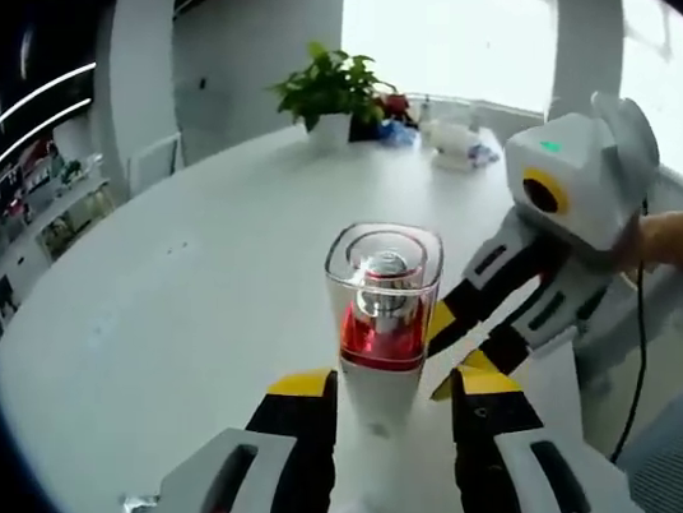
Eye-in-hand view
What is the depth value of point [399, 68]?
177.8 centimeters.
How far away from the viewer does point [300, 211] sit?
49.3 centimeters.
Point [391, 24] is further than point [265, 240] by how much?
115.4 centimeters.
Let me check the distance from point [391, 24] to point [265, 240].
224.0 centimeters.
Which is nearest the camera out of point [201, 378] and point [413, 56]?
Point [201, 378].
